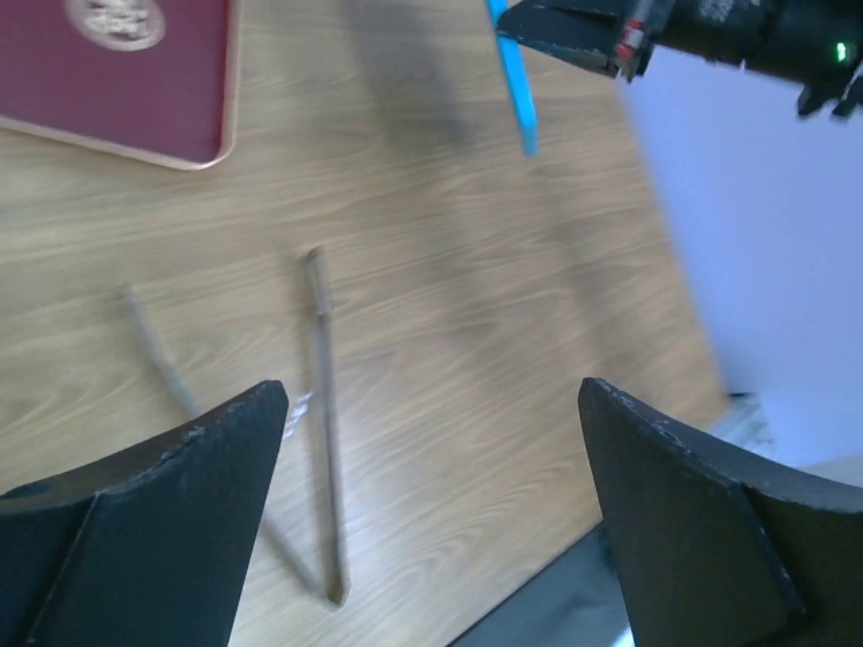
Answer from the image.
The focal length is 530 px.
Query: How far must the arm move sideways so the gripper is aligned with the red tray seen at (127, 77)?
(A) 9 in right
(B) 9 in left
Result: (B)
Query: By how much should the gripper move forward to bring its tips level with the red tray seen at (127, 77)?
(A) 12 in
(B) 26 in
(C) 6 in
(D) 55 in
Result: (A)
